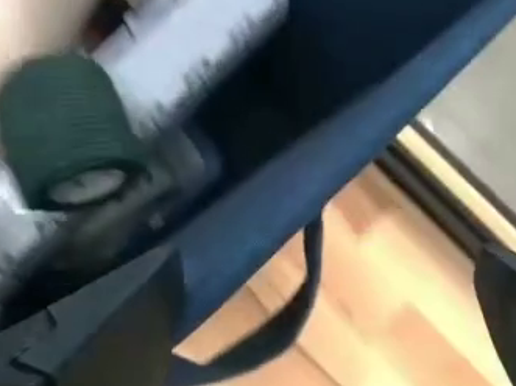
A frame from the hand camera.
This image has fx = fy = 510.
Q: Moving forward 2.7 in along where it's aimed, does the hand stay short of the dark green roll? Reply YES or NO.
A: YES.
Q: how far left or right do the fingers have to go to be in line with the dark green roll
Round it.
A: Probably 4 in left.
